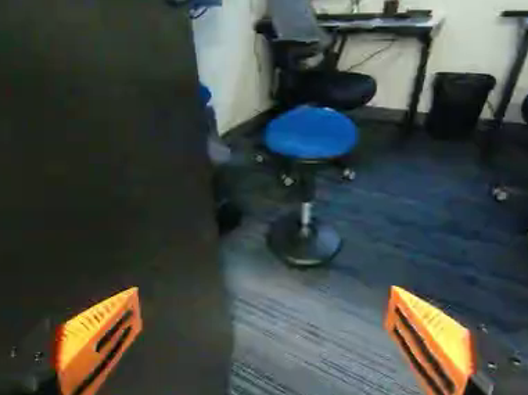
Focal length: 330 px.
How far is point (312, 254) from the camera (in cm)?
133.8
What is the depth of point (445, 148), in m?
2.276
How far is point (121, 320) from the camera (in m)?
0.171
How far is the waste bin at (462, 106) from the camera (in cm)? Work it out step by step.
True size ≈ 33.1 cm
Edges: (432, 100), (480, 110)
Size in pixels = √((480 − 432)² + (110 − 100)²) = 49 px
Distance = focal length × true size ÷ size in pixels = 330 × 33.1 ÷ 49 = 222.9 cm
